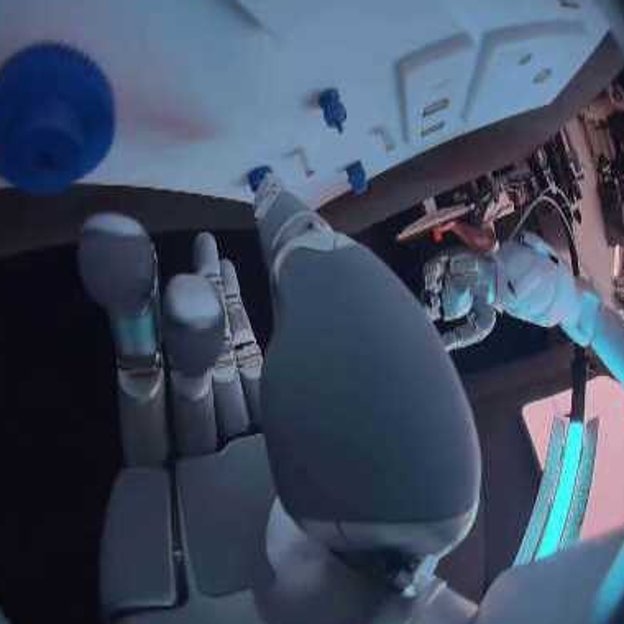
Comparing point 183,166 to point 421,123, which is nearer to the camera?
point 183,166

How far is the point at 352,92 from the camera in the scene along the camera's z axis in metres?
0.113

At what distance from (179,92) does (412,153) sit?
258mm

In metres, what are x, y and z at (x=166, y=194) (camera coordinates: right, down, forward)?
(-0.116, -0.076, 0.143)

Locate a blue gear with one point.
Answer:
[48, 114]

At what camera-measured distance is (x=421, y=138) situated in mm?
186

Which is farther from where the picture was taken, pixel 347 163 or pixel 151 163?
pixel 347 163

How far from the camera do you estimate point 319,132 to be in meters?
0.144

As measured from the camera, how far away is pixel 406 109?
0.134 metres

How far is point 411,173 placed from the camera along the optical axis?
0.306m

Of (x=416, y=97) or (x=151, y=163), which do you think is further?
(x=416, y=97)

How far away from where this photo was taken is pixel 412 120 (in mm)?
150

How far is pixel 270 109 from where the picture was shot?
0.344ft

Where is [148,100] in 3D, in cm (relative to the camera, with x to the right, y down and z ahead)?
(-7.0, -7.5, 6.2)

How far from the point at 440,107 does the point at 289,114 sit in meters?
0.129

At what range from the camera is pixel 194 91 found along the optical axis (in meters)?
0.071

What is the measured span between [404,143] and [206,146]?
199 mm

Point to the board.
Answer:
(312, 9)
